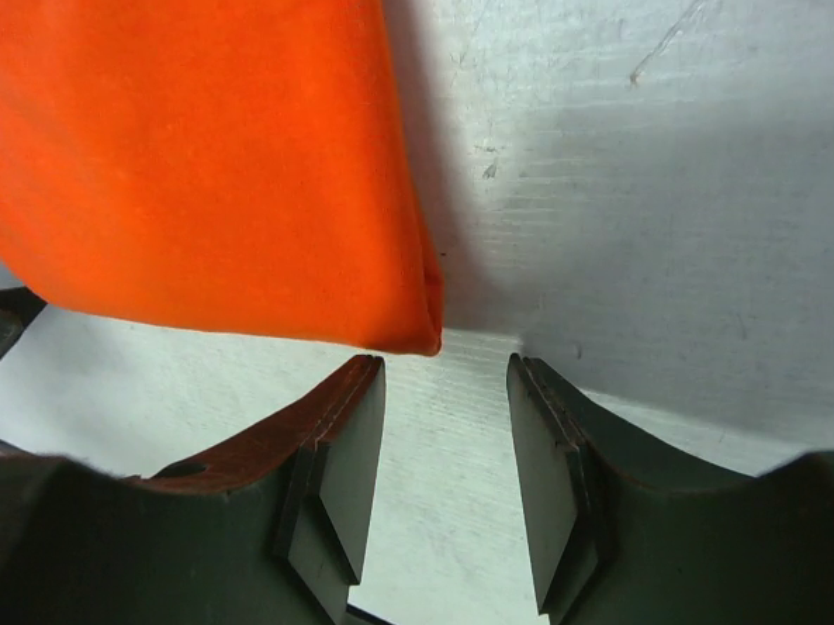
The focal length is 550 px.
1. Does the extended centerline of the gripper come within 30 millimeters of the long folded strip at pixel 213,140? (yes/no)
no
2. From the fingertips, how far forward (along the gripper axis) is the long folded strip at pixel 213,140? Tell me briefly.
Approx. 36 millimeters.
